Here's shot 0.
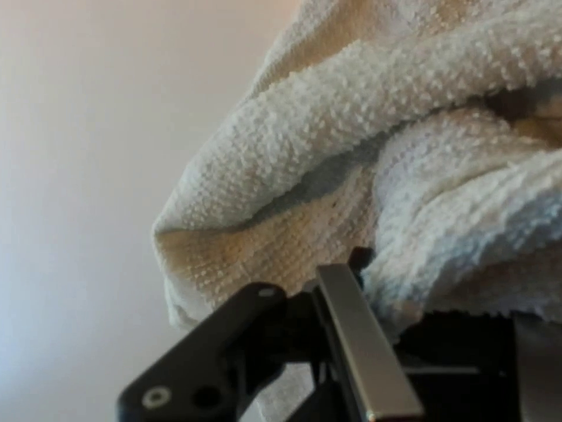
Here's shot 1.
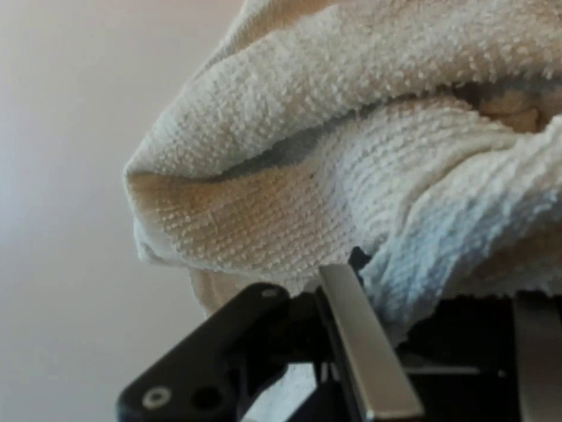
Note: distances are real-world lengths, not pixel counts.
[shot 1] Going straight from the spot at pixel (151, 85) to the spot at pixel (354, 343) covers 18 cm.
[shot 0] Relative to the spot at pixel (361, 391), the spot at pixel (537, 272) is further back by 2 cm.
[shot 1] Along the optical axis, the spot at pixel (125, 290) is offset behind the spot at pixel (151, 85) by 5 cm.
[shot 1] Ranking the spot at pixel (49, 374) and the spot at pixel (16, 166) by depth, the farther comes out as the spot at pixel (49, 374).
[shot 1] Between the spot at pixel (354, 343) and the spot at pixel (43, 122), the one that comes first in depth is the spot at pixel (354, 343).
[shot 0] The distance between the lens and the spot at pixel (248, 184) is 16 cm.
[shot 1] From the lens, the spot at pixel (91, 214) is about 26 cm away.
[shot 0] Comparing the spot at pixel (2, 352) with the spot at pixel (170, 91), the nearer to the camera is the spot at pixel (170, 91).
